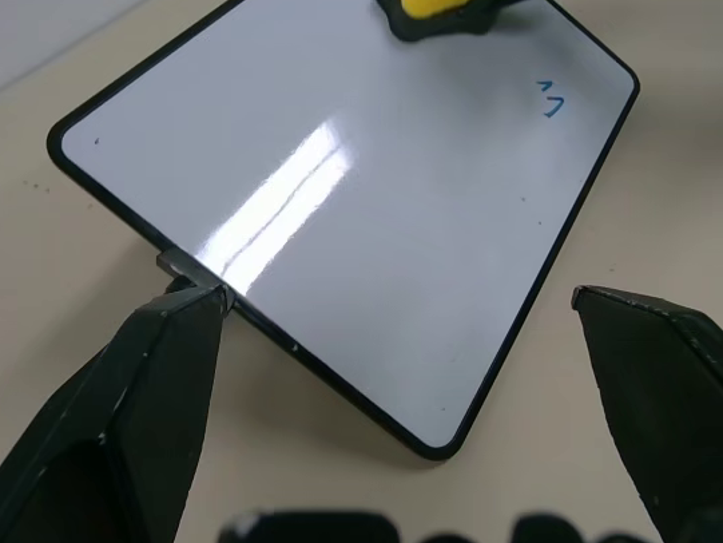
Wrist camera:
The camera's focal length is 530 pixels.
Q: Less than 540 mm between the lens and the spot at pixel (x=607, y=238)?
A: yes
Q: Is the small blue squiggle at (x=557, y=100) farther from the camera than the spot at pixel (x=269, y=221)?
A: yes
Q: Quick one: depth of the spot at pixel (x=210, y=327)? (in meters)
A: Depth: 0.095 m.
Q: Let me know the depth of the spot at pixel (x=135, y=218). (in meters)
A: Approximately 0.196 m.
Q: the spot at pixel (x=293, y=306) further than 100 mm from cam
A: yes
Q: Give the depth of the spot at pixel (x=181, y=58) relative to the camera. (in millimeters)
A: 219 mm, roughly.
